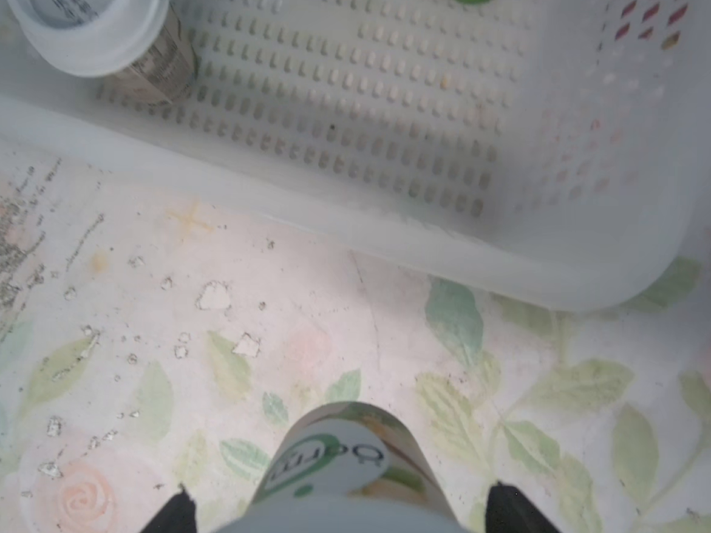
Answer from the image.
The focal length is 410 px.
[request] From where this photo was taken, how far away is pixel (492, 495) (cm)?
[reply] 9.3 cm or so.
[request] ok so pixel (458, 324) and pixel (545, 532), which one is further away from the camera in this shot
[reply] Pixel (458, 324) lies farther out.
[request] Work out how far pixel (458, 324) is from pixel (132, 11). I need it in cm.
[reply] Roughly 22.3 cm in a straight line.
